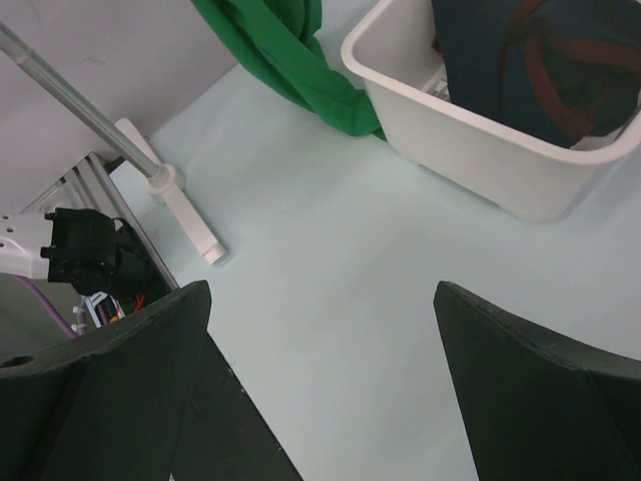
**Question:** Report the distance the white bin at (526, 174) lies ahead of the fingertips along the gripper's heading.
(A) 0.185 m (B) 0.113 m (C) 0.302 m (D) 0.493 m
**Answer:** (A)

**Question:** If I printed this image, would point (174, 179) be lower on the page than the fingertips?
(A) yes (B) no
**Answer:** (B)

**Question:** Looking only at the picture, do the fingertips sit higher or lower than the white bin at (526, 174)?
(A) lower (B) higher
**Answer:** (A)

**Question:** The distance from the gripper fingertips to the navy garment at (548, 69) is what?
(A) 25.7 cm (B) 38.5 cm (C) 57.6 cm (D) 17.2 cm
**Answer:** (B)

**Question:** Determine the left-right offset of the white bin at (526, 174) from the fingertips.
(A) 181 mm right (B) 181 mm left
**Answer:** (A)

